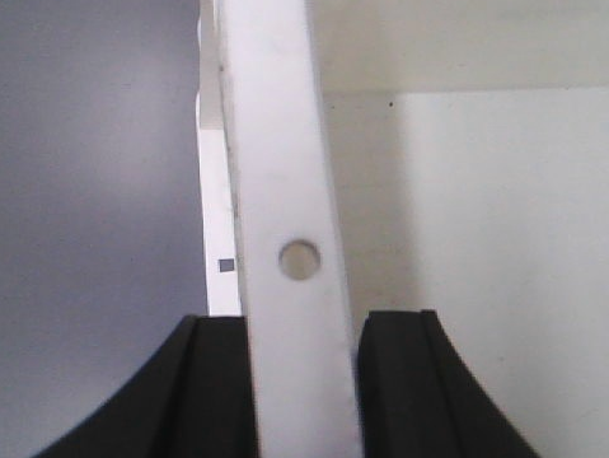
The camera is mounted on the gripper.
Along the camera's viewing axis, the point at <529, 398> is 319mm out.
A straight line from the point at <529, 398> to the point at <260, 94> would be 269mm long.
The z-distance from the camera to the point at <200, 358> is 100mm.
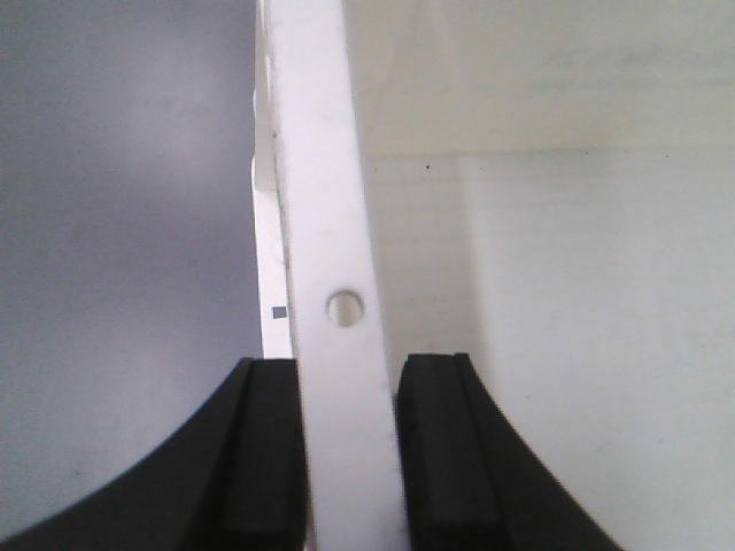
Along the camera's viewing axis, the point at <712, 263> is 410mm out.
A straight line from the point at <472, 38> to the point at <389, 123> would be 80mm long.
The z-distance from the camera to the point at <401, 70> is 237mm.
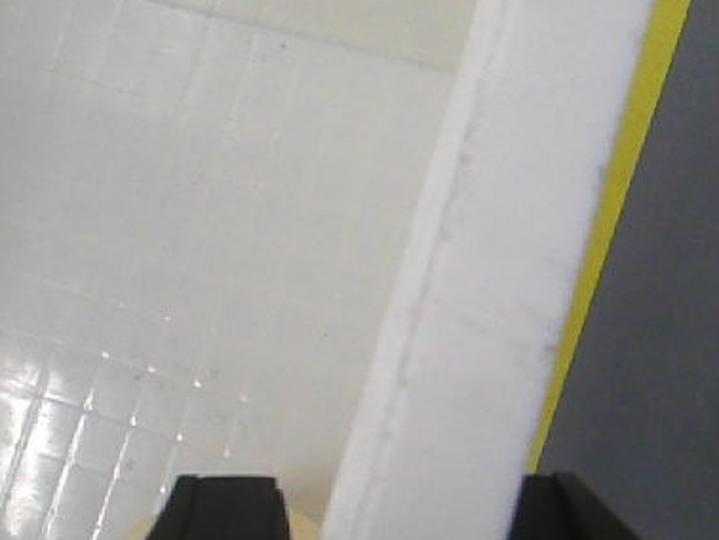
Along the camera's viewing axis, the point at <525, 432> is 81mm out.
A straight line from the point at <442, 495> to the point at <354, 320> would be 278mm long.
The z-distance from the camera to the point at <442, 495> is 79mm.
